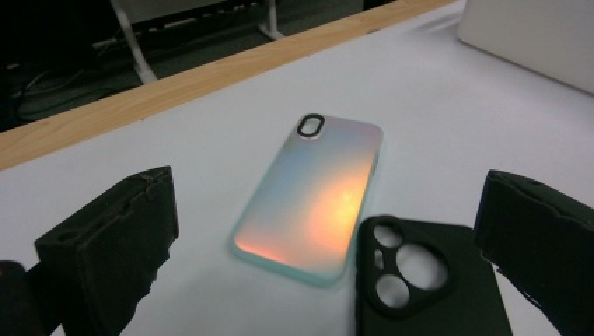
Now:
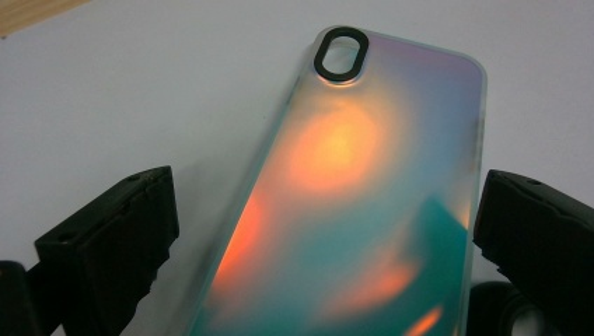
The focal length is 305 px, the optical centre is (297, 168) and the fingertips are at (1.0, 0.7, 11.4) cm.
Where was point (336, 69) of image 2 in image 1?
[307, 132]
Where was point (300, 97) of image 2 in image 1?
[289, 145]
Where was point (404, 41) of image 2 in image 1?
[343, 119]
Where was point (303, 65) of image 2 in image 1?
[292, 131]
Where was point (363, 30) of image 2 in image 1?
[323, 114]
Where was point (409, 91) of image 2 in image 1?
[343, 141]
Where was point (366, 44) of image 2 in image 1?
[323, 120]
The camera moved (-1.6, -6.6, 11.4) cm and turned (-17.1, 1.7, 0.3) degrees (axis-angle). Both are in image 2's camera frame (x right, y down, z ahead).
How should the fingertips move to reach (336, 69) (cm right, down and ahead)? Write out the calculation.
Same point in image 1: (307, 132)
Lens distortion: small
Without the rotation = (307, 132) rotated by (17.1, -1.7, -0.3) degrees = (298, 33)
Parallax in x = 298 - 336 = -38 px
Pixels from centre = 298 - 297 = 1 px
Depth = (focal length * move right - pixels from centre * move ahead) / parallax = (305 * (-1.6) - 1 * 11.4) / (-38) = (-488 - 11.4) / (-38) = -499.4 / (-38) = 13.1 cm
Right of the camera = (x - centre x) * depth / focal length = (336 - 297) * 13.1 / 305 = 1.7 cm
Down from the camera = (y - centre y) * depth / focal length = (69 - 168) * 13.1 / 305 = -4.3 cm
Offset = (right, down, depth) - fingertips = (1.7, -4.3, 13.1) - (1.0, 0.7, 11.4) = (0.7, -5.0, 1.7) cm
Between the fingers? no
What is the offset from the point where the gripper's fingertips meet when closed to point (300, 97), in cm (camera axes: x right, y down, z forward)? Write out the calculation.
Same point in image 1: (289, 145)
Lens distortion: small
Without the rotation = (289, 145) rotated by (17.1, -1.7, -0.3) degrees = (279, 48)
Parallax in y = 48 - 97 = -49 px
Pixels from centre = 48 - 168 = -120 px
Depth = (focal length * move down - pixels from centre * move ahead) / parallax = (305 * (-6.6) - (-120) * 11.4) / (-49) = (-2013 - (-1368)) / (-49) = -645 / (-49) = 13.2 cm
Right of the camera = (x - centre x) * depth / focal length = (300 - 297) * 13.2 / 305 = 0.1 cm
Down from the camera = (y - centre y) * depth / focal length = (97 - 168) * 13.2 / 305 = -3.1 cm
Offset = (right, down, depth) - fingertips = (0.1, -3.1, 13.2) - (1.0, 0.7, 11.4) = (-0.9, -3.8, 1.8) cm
Between the fingers? no
